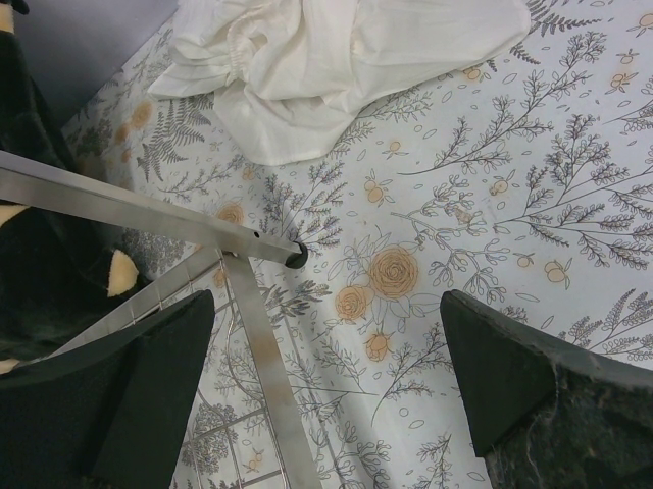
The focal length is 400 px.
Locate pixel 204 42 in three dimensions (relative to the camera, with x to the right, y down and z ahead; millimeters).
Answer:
(-118, -194, 371)

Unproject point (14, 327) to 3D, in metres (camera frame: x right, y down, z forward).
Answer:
(-0.289, 0.072, 0.361)

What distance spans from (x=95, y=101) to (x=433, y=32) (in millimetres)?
525

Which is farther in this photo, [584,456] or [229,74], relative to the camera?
[229,74]

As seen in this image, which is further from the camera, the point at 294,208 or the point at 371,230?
the point at 294,208

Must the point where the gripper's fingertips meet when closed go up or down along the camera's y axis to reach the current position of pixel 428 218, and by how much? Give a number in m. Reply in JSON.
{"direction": "up", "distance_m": 0.041}

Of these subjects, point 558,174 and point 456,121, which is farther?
point 456,121

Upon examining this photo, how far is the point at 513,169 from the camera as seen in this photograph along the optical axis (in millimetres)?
274

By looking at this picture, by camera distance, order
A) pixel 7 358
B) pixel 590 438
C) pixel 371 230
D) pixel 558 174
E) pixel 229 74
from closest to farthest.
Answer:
pixel 590 438 < pixel 558 174 < pixel 371 230 < pixel 229 74 < pixel 7 358

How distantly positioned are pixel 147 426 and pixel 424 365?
0.213 metres

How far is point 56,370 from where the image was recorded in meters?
0.077

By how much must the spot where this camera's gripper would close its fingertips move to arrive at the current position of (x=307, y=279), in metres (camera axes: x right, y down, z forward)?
(-0.018, 0.007, 0.188)

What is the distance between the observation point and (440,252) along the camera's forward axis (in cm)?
28.7

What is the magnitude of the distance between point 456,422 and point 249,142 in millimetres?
305

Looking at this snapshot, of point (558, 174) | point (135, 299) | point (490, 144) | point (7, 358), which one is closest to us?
point (558, 174)

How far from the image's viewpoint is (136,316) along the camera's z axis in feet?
1.130

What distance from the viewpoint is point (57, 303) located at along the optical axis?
36.6 centimetres

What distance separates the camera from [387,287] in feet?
0.988

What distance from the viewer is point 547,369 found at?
0.259 ft

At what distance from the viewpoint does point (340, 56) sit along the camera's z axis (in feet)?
1.001

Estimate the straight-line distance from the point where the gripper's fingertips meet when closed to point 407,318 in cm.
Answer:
15.4

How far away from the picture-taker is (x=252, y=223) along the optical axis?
1.253 ft

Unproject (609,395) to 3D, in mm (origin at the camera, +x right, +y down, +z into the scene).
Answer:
(43, 23, 61)

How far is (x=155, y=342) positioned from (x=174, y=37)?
1.316 ft

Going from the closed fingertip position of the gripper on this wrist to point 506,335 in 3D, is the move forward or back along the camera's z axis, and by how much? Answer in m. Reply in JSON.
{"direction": "back", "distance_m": 0.051}

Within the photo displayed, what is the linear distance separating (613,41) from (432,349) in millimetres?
237
